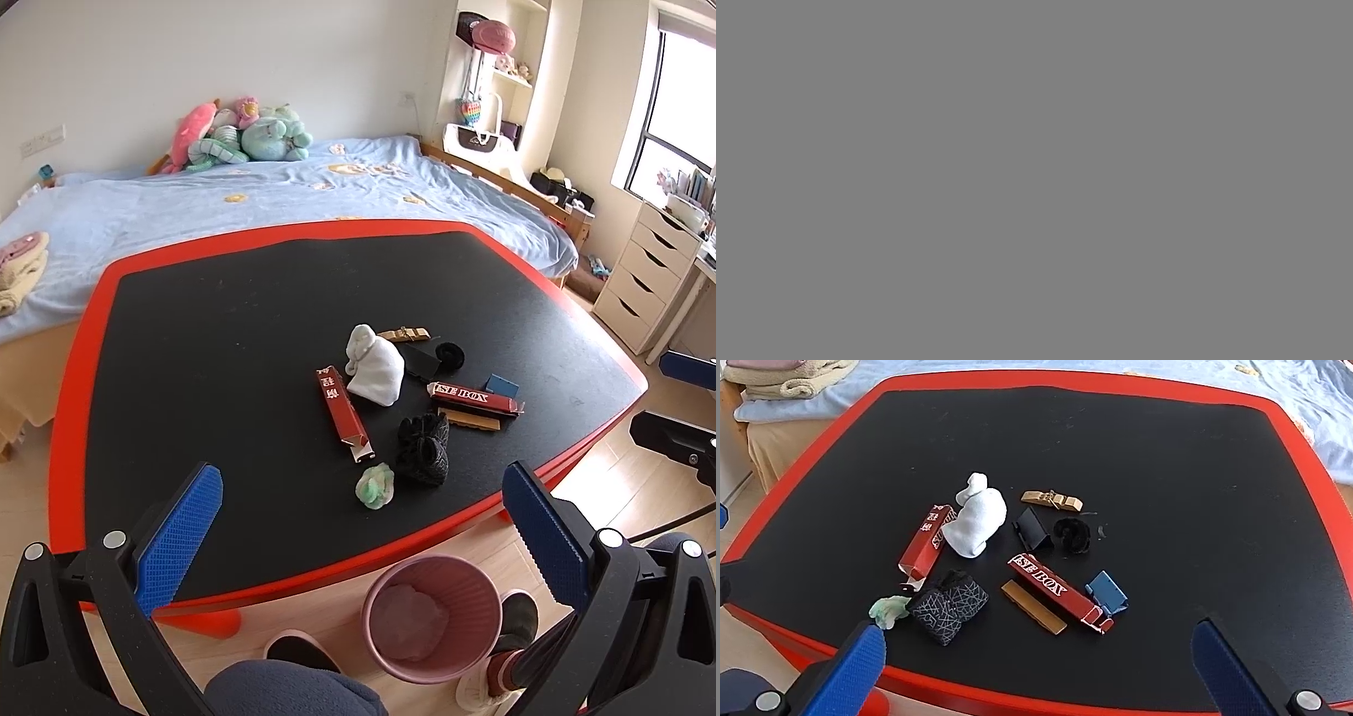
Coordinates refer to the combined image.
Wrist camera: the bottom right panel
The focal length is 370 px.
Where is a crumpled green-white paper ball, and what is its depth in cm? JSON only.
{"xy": [888, 609], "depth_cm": 26.0}
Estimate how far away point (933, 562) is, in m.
0.314
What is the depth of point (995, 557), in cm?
31.5
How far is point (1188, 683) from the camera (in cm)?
22.2
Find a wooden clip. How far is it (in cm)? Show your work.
Location: (1052, 499)
Opposite edges: (1023, 493), (1081, 505)
Apparent span = √((1081 - 1023)² + (505 - 493)²) = 59 px
Actual span ≈ 6.0 cm
Depth = focal length × actual span / apparent span = 370 × 6.0 / 59 = 37.6 cm
